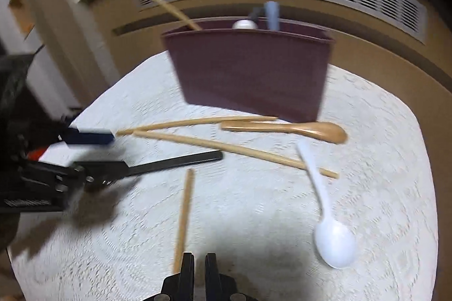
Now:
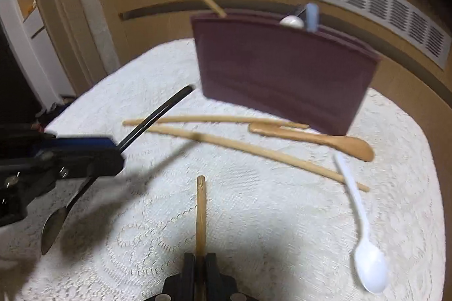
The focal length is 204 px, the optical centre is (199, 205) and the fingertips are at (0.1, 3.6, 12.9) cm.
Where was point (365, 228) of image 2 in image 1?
[326, 206]
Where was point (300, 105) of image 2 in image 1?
[268, 99]
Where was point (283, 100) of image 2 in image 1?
[253, 97]
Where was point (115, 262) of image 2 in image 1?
[107, 243]
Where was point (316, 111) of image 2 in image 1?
[283, 103]
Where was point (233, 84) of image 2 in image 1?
[206, 88]
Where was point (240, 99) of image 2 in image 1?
[215, 101]
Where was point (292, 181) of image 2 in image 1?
[255, 168]
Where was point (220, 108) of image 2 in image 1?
[197, 112]
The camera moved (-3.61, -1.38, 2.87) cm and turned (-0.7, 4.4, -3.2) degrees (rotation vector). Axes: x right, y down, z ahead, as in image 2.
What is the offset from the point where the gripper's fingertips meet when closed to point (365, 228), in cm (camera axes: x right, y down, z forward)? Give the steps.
Same point in image 1: (326, 206)
Lens distortion: too large to triangulate
Depth ≈ 12.4 cm
Right of the camera ≈ 13.5 cm
Down from the camera ≈ 1.9 cm
From the fingertips = (right, down, depth) − fingertips = (13.5, 1.9, 12.4) − (0.1, 3.6, 12.9) = (13.4, -1.7, -0.5) cm
Would the fingertips close on that exact spot? no
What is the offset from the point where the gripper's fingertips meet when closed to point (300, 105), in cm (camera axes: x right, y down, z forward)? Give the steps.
Same point in image 1: (268, 99)
Lens distortion: too large to triangulate
Depth ≈ 16.6 cm
Right of the camera ≈ 10.1 cm
Down from the camera ≈ -10.0 cm
From the fingertips = (right, down, depth) − fingertips = (10.1, -10.0, 16.6) − (0.1, 3.6, 12.9) = (10.0, -13.6, 3.7) cm
Would the fingertips close on that exact spot? no
